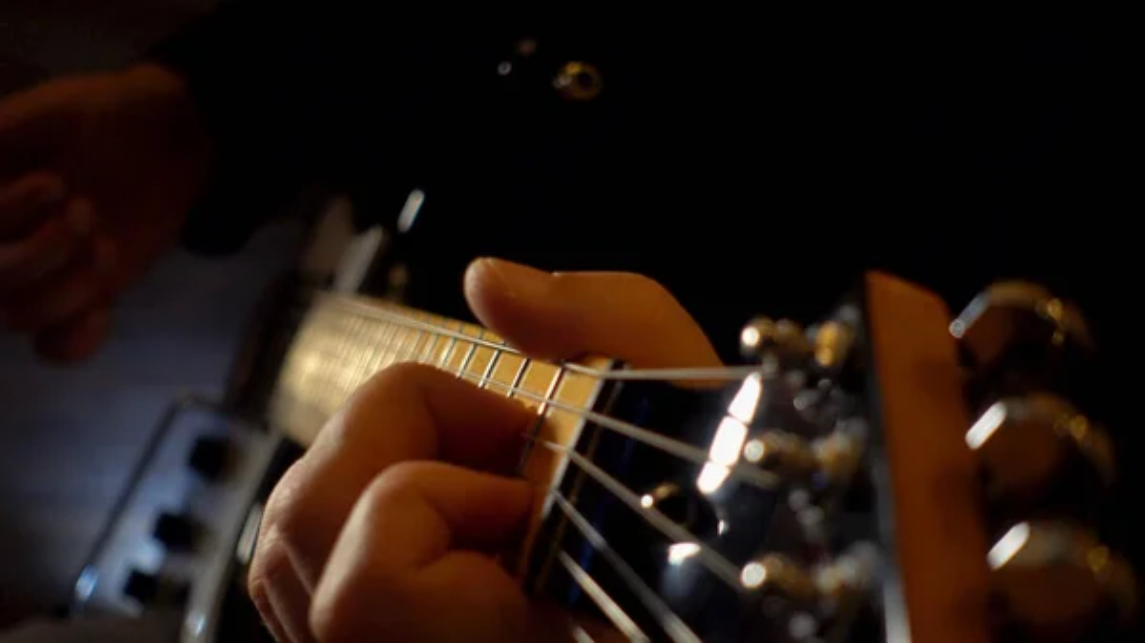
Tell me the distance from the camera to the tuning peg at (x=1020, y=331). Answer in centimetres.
I'd say 20.3 cm.
